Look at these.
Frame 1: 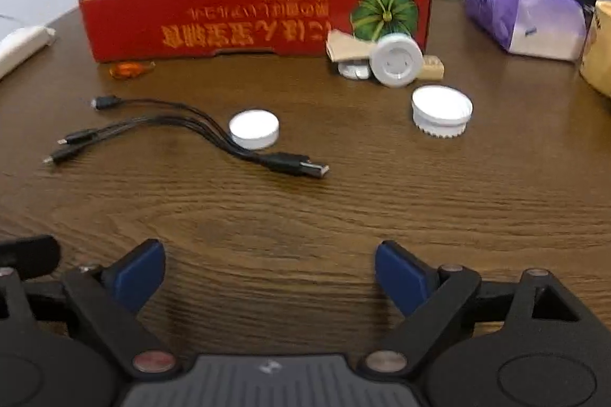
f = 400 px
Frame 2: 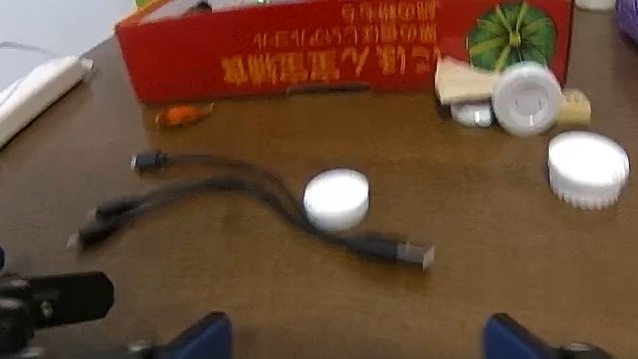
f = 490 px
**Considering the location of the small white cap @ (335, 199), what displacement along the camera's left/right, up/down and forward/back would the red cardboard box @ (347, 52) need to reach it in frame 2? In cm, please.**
Left by 0.2 centimetres, down by 9.8 centimetres and back by 8.9 centimetres.

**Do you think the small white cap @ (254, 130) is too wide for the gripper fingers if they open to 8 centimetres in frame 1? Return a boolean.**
False

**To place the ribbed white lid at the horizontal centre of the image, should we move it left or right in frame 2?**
Left.

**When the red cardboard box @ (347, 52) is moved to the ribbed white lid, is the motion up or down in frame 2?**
Down.

